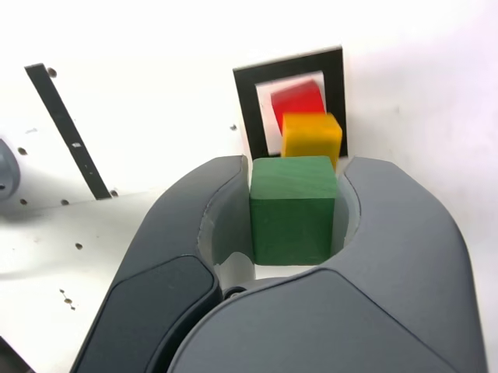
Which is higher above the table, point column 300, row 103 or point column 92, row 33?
point column 300, row 103
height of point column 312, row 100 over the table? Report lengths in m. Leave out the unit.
0.041
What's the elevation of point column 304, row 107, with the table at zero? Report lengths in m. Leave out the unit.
0.042
